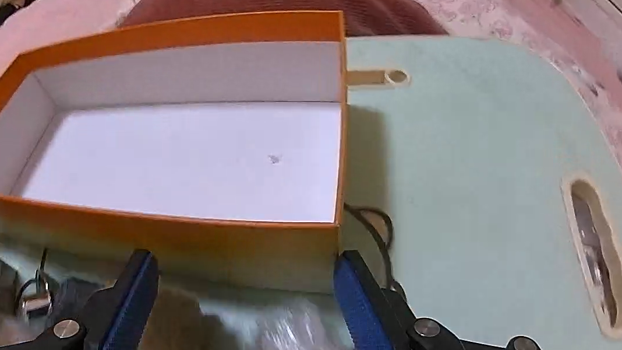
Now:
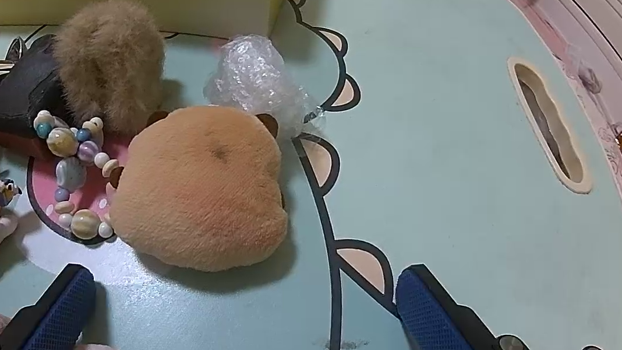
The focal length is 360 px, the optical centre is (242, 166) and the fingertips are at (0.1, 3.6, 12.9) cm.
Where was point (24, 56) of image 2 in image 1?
[56, 296]
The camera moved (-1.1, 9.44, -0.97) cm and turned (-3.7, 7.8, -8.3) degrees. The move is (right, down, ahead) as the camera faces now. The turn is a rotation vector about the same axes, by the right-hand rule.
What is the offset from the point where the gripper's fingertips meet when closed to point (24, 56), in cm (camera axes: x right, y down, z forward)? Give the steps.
Same point in image 1: (56, 296)
Lens distortion: too large to triangulate
Depth by eye ≈ 13.9 cm
Right of the camera ≈ -10.1 cm
Down from the camera ≈ -5.1 cm
From the fingertips = (right, down, depth) - fingertips = (-10.1, -5.1, 13.9) - (0.1, 3.6, 12.9) = (-10.2, -8.7, 1.0) cm
Would closing now pinch that exact spot? no
